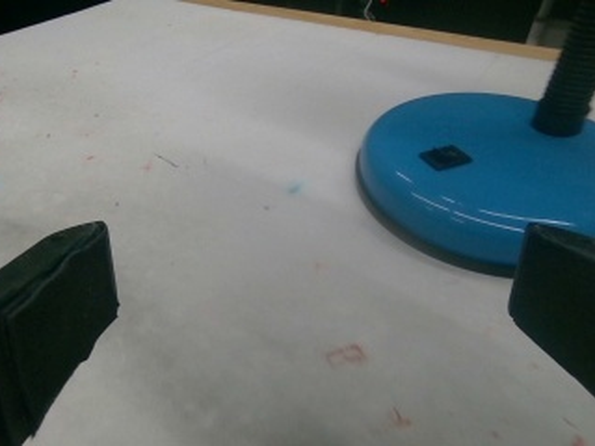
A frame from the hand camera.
- Which is the far one, the surface at [28, 368] or the surface at [171, 51]?
- the surface at [171, 51]
- How far off is the surface at [294, 246] from whoever took this picture? A rough figure will do.
- 8in
- Depth estimate for the surface at [443, 279], please. A rough figure will do.
- 7in
- Depth reading at the surface at [220, 288]? A rough figure will do.
- 7in
- Between the surface at [119, 84] and the surface at [272, 314], what's closest to the camera?
- the surface at [272, 314]
- Taking depth into account, what's the distance between the surface at [28, 368] and the surface at [272, 314]? A rough figure will do.
- 4in
- Taking depth into account, what's the distance between the surface at [294, 246] and the surface at [119, 84]? A rough figure will do.
- 10in
